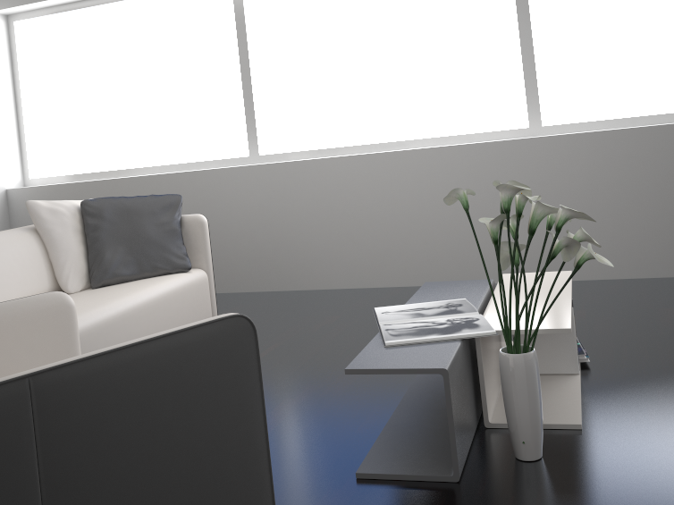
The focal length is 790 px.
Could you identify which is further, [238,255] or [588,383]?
[238,255]

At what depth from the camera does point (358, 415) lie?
2895mm

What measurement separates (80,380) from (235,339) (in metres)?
0.32

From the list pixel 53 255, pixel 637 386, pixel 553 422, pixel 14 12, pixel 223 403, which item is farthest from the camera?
pixel 14 12

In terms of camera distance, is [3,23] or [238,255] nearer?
[238,255]

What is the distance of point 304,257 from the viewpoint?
5.34m

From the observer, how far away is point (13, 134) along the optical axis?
242 inches

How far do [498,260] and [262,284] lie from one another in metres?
3.28

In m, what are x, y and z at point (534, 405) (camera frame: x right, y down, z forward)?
(0.56, 0.43, 2.34)

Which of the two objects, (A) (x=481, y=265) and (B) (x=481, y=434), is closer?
(B) (x=481, y=434)

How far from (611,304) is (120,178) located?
3.47m

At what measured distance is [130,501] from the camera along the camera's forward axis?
1376 millimetres

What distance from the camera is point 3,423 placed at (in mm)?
1214

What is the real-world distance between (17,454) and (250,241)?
13.9 ft

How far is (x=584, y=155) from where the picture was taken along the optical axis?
4646mm

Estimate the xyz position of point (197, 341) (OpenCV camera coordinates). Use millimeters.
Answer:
(-256, 161, 1469)

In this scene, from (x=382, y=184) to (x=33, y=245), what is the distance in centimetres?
221

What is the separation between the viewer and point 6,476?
1221mm

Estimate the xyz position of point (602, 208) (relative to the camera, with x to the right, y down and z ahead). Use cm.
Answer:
(155, -26, 467)

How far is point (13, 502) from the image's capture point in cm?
123

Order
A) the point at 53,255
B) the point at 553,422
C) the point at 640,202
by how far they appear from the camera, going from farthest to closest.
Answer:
the point at 640,202
the point at 53,255
the point at 553,422

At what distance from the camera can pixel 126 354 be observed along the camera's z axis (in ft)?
4.48

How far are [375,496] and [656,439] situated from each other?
0.86 m
